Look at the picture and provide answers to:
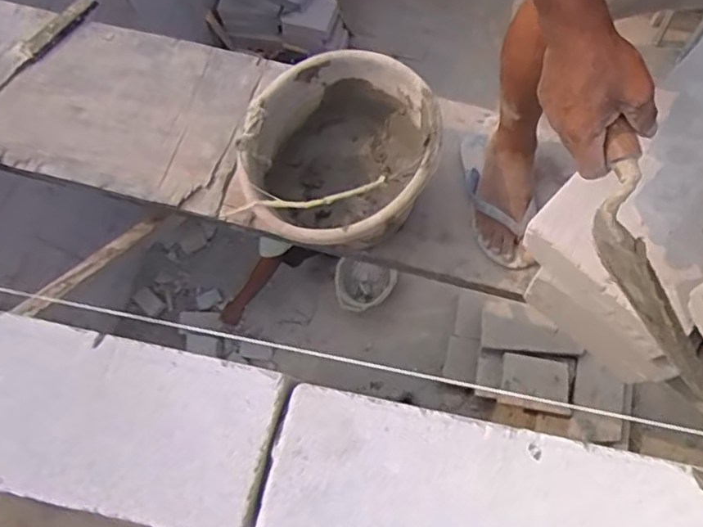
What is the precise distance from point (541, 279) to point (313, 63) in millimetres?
442

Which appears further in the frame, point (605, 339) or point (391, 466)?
point (605, 339)

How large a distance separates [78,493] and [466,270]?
0.65 meters

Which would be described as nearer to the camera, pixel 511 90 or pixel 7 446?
pixel 7 446

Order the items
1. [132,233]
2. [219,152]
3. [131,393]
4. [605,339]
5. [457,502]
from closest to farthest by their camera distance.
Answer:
[457,502]
[131,393]
[605,339]
[219,152]
[132,233]

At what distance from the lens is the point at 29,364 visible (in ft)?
1.43

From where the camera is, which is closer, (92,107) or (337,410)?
(337,410)

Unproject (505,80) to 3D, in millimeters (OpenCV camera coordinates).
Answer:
(208, -247, 776)

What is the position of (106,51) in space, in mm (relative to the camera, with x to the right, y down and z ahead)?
(-443, -396, 1164)

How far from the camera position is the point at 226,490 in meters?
0.40

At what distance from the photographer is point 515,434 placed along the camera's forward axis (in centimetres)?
38.5

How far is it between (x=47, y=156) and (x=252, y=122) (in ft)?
1.63

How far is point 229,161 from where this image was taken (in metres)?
1.06

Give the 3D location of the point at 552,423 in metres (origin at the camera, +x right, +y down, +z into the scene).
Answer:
(0.897, 0.699, 2.688)

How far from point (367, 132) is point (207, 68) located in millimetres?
357

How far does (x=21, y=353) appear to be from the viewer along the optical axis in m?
0.44

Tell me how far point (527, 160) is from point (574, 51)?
1.586 feet

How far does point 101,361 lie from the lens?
431 millimetres

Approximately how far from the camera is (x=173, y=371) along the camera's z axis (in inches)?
16.65

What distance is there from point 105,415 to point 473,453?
0.23 meters

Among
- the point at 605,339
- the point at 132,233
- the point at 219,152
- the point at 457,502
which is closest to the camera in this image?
the point at 457,502

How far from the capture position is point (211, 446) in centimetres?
40.7

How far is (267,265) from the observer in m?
2.75
